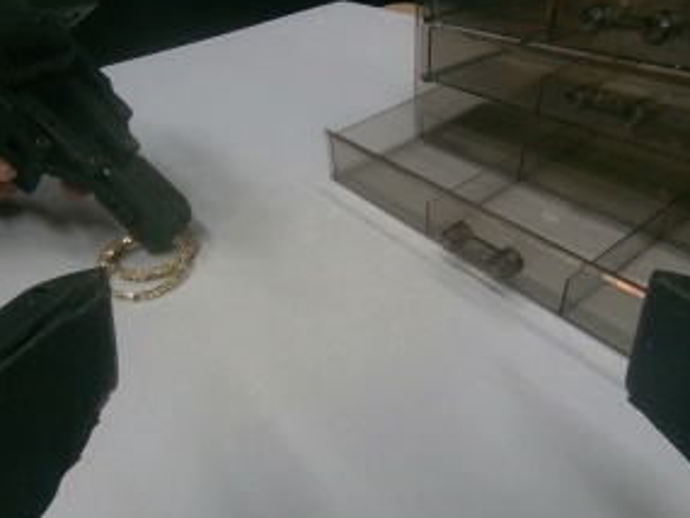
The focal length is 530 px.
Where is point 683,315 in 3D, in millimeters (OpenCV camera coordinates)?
(49, 8, 78)

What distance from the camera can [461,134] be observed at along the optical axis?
0.321 m

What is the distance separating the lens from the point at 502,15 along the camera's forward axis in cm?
25.1

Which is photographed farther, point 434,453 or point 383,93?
point 383,93

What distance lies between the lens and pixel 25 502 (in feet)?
0.214

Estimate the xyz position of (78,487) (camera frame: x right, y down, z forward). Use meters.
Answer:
(-0.083, 0.072, 0.159)

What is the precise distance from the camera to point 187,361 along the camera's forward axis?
0.198m

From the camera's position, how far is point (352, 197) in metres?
0.284

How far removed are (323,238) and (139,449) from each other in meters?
0.126

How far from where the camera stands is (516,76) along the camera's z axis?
0.847 ft

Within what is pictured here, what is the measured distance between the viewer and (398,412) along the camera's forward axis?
0.175 m

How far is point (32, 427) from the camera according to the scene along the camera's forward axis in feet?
0.220

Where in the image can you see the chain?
(148,265)

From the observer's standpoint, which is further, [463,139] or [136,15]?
[136,15]

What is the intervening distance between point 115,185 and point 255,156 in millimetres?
114

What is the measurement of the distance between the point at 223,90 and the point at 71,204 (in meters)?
0.183

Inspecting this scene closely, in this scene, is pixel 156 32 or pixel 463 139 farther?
pixel 156 32

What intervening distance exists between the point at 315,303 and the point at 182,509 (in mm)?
94
